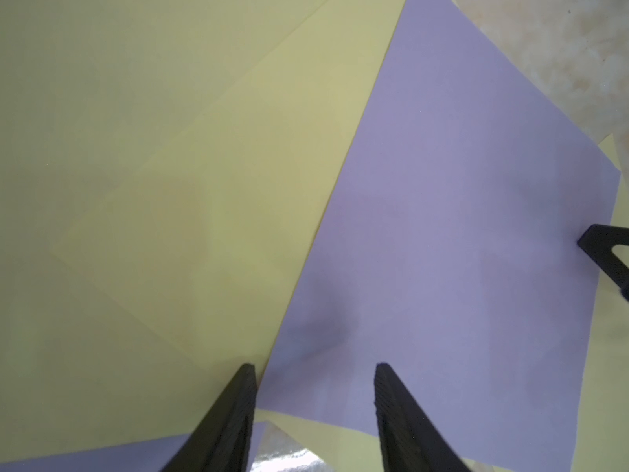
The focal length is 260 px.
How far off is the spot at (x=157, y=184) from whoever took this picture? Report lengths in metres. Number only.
0.087
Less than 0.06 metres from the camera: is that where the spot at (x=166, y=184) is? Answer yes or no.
No
